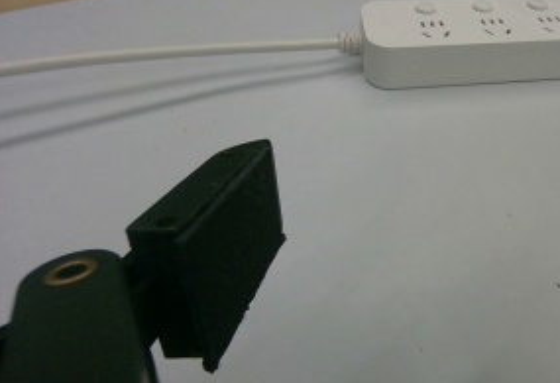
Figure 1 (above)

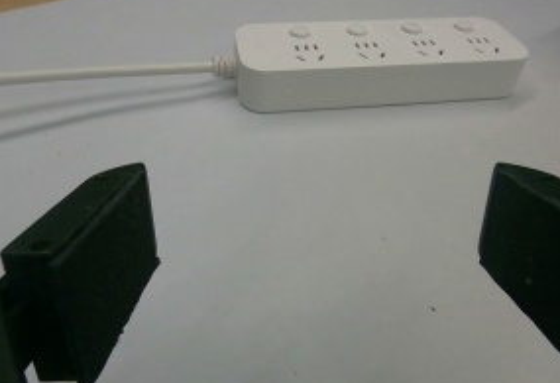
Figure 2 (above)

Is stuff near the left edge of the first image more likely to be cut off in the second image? yes
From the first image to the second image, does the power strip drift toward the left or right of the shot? left
